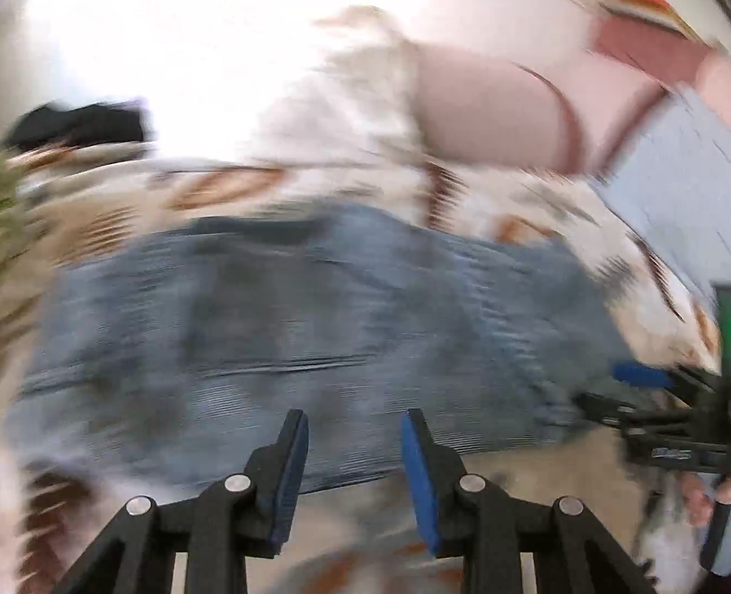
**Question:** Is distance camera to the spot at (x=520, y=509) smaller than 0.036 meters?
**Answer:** No

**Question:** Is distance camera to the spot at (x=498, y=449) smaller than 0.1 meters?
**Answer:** No

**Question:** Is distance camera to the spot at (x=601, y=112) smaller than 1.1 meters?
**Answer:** Yes

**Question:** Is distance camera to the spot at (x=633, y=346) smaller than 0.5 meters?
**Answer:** Yes

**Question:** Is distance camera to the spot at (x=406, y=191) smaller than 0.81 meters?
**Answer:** Yes

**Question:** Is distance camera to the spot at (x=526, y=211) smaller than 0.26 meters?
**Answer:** No

